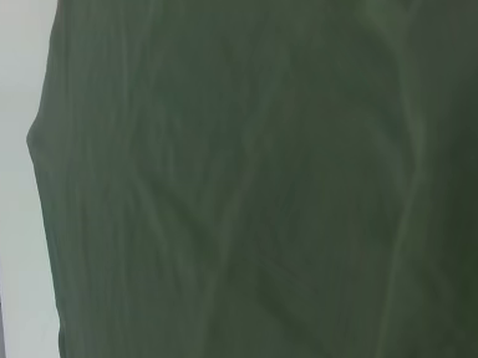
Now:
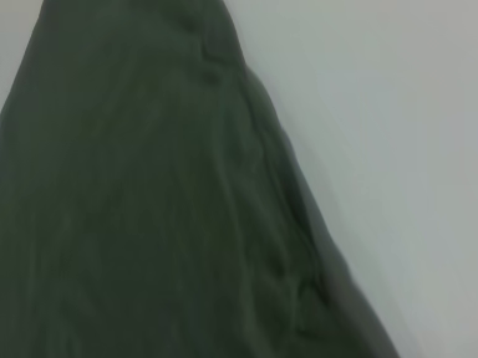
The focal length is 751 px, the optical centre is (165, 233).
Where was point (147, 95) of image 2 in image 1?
out of view
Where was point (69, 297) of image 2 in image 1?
[164, 73]
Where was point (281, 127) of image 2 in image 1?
out of view
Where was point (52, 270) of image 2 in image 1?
[144, 52]
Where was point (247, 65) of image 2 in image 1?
out of view
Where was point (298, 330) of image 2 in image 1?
out of view
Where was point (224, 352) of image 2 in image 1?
[344, 50]
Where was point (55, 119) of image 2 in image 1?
out of view
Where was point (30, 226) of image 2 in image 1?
[118, 18]
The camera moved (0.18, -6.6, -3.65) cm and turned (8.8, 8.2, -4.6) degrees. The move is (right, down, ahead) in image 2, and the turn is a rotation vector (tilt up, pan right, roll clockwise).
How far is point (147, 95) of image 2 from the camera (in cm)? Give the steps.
Same point in image 1: out of view, so can't triangulate
Estimated depth ≈ 40.8 cm
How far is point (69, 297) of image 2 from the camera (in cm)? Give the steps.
Same point in image 1: (164, 73)
Lens distortion: small
Without the rotation = (164, 73) rotated by (-8.8, -8.2, 4.6) degrees = (65, 186)
Disparity in y = 186 - 297 = -111 px
Pixels from centre = 186 - 233 = -47 px
Depth = (focal length · move down - pixels from centre · move ahead) / disparity = (751 · (-6.6) - (-47) · (-3.65)) / (-111) = (-4956.6 - 171.55) / (-111) = -5128.15 / (-111) = 46.2 cm
